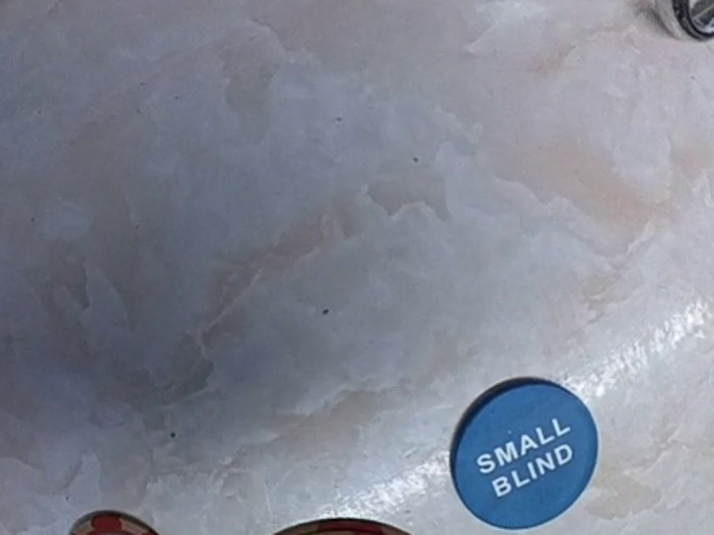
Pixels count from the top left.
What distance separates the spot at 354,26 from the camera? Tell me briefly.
In this image, the depth of the spot at 354,26 is roughly 0.160m.
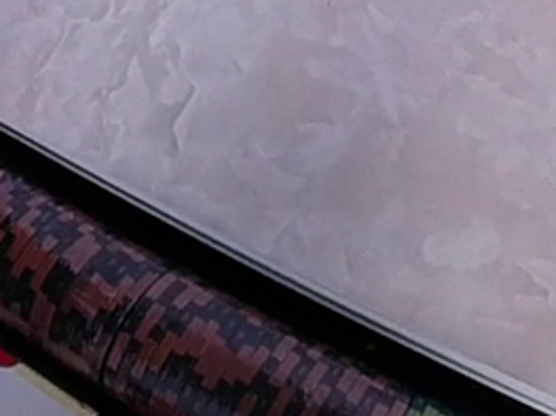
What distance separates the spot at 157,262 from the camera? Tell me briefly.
In this image, the depth of the spot at 157,262 is roughly 0.191m.
